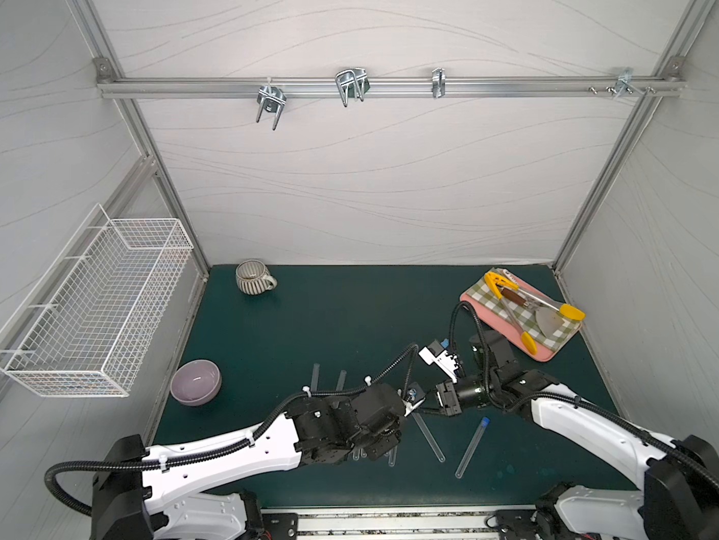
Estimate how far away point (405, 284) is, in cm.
117.3
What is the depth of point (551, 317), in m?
1.094
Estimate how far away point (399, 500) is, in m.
0.794
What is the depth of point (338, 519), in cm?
77.3
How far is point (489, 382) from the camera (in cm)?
66.9
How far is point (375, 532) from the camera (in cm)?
76.1
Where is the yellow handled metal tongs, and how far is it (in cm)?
(498, 283), 116.4 cm
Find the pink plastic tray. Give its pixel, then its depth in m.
(532, 287), 1.172 m
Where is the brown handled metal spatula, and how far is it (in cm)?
(549, 321), 108.9 cm
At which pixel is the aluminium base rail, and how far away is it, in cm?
(321, 530), 76.1 cm
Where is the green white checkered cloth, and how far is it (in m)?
(540, 320), 1.076 m
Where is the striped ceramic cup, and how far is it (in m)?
(254, 278), 1.106 m
